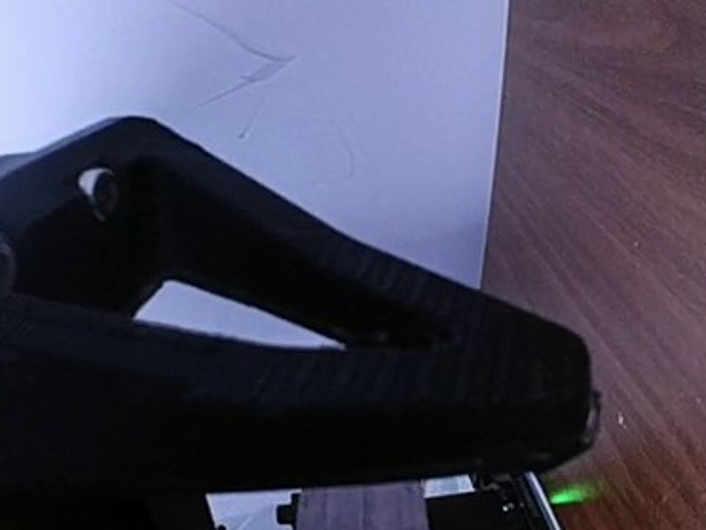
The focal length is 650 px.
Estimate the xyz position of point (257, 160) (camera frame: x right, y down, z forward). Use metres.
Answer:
(-0.071, -0.078, 0.471)

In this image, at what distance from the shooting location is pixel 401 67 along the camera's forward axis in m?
0.432

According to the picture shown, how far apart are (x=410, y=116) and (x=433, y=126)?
0.71 inches

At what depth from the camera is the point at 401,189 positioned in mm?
485

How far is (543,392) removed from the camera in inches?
2.56

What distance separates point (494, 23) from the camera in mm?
414

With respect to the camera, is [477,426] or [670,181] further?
[670,181]

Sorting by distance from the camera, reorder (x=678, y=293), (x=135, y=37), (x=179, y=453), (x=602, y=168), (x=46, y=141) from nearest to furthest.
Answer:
1. (x=179, y=453)
2. (x=678, y=293)
3. (x=602, y=168)
4. (x=135, y=37)
5. (x=46, y=141)

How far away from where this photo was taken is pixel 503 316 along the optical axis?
0.074m

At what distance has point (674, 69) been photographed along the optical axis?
0.727ft

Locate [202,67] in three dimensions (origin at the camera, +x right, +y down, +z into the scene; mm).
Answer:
(-105, -139, 431)

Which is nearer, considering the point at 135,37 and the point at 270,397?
the point at 270,397

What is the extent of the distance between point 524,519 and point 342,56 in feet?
1.076

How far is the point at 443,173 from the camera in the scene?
0.478 metres

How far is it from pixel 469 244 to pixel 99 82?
311 millimetres

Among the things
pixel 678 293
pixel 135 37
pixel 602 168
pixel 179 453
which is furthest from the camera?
pixel 135 37

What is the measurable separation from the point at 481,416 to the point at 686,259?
20.0 cm

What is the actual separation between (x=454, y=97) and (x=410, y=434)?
410 millimetres

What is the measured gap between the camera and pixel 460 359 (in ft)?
0.219

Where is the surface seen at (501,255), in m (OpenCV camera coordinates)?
(0.102, -0.007, 0.432)

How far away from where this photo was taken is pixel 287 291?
0.282 ft

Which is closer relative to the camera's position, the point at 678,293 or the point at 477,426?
the point at 477,426

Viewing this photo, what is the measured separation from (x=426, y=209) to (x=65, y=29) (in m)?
0.301
